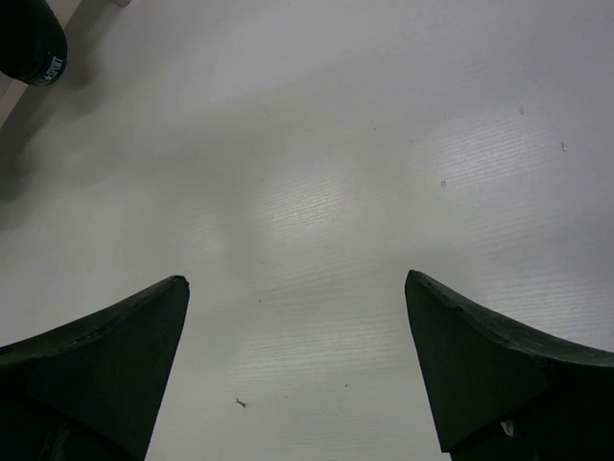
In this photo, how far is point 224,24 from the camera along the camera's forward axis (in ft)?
1.221

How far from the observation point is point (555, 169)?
29.2 centimetres

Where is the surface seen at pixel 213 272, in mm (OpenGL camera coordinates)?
(-98, -40, -388)

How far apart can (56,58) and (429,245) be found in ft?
1.230

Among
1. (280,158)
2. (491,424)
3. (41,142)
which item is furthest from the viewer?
(41,142)

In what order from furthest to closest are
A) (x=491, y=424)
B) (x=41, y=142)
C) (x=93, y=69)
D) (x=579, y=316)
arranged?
(x=41, y=142) → (x=93, y=69) → (x=579, y=316) → (x=491, y=424)

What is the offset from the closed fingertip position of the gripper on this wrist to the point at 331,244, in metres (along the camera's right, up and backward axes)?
(0.026, 0.009, -0.201)

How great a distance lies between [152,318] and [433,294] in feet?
0.282

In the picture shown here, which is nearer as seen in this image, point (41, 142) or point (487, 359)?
point (487, 359)

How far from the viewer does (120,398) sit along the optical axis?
0.095 meters

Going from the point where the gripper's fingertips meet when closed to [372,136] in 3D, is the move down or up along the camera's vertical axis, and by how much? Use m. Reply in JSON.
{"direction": "up", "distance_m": 0.104}

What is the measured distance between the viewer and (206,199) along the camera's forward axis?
1.269 ft

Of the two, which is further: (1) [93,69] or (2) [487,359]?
(1) [93,69]

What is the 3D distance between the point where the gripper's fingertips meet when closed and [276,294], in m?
0.224

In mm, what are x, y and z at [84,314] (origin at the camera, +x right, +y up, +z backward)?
(-263, -96, -442)

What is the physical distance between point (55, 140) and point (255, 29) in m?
0.276

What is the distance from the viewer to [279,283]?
0.367 meters

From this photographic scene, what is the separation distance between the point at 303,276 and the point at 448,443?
0.259m

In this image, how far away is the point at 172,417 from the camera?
41.2 cm

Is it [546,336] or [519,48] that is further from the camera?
[519,48]

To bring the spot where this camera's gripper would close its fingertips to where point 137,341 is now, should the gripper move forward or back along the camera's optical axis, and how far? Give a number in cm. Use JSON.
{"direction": "back", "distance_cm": 4.4}

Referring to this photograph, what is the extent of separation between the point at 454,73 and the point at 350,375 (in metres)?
0.278

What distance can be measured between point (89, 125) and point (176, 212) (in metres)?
0.152

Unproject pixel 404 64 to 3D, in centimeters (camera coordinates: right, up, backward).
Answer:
(8.2, 14.4, -32.3)

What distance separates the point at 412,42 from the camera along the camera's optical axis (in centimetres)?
32.0

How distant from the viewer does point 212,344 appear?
392 millimetres

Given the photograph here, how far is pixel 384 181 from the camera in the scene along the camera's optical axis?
33.3 cm
